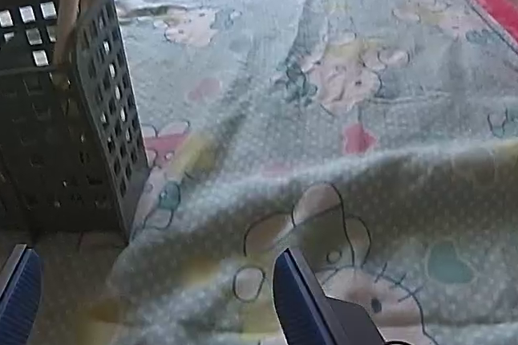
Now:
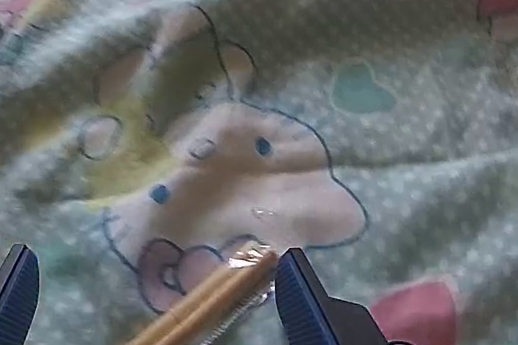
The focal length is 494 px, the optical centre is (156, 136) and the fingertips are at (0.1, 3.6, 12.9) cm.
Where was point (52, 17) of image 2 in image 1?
[202, 168]
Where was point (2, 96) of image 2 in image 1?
[166, 237]
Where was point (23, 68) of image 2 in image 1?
[182, 214]
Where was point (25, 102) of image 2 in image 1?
[184, 245]
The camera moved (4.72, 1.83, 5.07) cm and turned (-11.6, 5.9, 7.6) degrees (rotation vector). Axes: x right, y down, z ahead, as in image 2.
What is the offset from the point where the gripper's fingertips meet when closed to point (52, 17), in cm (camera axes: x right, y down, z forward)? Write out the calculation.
Match in image 1: (202, 168)
Lens distortion: small
With the camera's turn undone = (202, 168) rotated by (11.6, -5.9, -7.6) degrees = (148, 65)
Parallax in x = 148 - 52 = 96 px
Pixels from centre = 148 - 156 = -8 px
Depth = (focal length * move right - pixels from centre * move ahead) / parallax = (494 * 4.72 - (-8) * 5.07) / 96 = (2331.68 - (-40.56)) / 96 = 2372.24 / 96 = 24.7 cm
Right of the camera ≈ -5.4 cm
Down from the camera ≈ -6.2 cm
Offset = (right, down, depth) - fingertips = (-5.4, -6.2, 24.7) - (0.1, 3.6, 12.9) = (-5.5, -9.8, 11.8) cm
Would the fingertips close on that exact spot? no
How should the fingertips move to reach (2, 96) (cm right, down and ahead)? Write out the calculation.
Match in image 1: (166, 237)
Lens distortion: small
With the camera's turn undone = (166, 237) rotated by (11.6, -5.9, -7.6) degrees = (122, 137)
Parallax in x = 122 - 2 = 120 px
Pixels from centre = 122 - 156 = -34 px
Depth = (focal length * move right - pixels from centre * move ahead) / parallax = (494 * 4.72 - (-34) * 5.07) / 120 = (2331.68 - (-172.38)) / 120 = 2504.06 / 120 = 20.9 cm
Right of the camera ≈ -6.7 cm
Down from the camera ≈ -1.7 cm
Offset = (right, down, depth) - fingertips = (-6.7, -1.7, 20.9) - (0.1, 3.6, 12.9) = (-6.8, -5.3, 8.0) cm
Would the fingertips close on that exact spot? no
